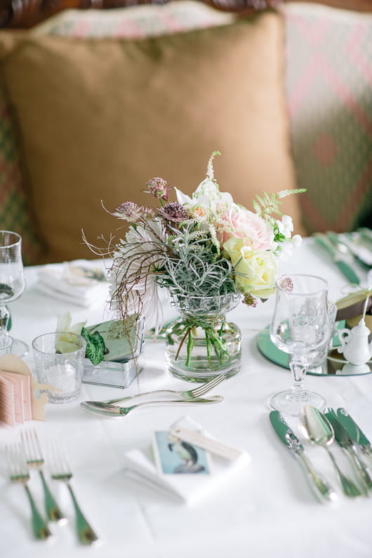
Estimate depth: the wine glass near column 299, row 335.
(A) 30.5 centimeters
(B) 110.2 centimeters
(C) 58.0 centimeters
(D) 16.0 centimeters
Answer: (B) 110.2 centimeters
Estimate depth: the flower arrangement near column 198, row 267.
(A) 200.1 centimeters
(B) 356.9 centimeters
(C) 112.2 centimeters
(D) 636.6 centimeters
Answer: (C) 112.2 centimeters
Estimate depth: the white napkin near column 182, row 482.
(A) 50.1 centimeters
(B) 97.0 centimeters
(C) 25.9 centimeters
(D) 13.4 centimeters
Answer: (B) 97.0 centimeters
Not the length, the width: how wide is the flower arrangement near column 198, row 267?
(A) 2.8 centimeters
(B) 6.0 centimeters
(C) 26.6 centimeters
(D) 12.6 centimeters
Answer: (C) 26.6 centimeters
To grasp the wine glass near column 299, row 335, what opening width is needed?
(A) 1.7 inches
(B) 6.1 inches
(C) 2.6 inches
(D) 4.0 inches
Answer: (C) 2.6 inches
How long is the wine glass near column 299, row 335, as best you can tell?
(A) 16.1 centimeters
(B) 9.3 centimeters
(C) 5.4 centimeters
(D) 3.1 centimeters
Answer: (A) 16.1 centimeters
